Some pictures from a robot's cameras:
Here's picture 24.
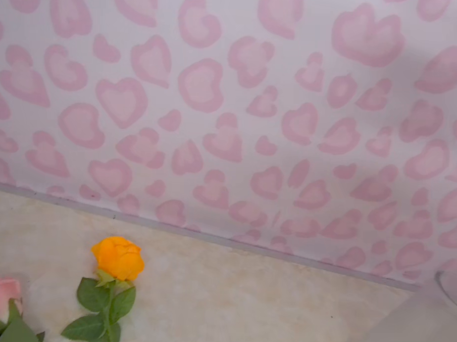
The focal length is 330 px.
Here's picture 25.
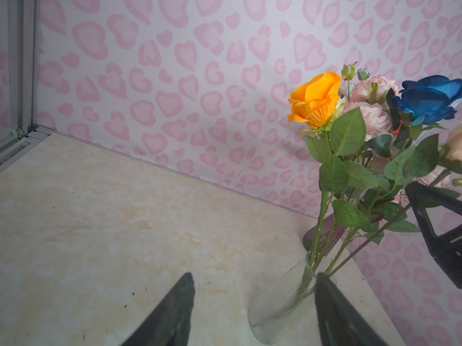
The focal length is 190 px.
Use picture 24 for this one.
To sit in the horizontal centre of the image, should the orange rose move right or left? right
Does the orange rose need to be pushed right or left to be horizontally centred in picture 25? left
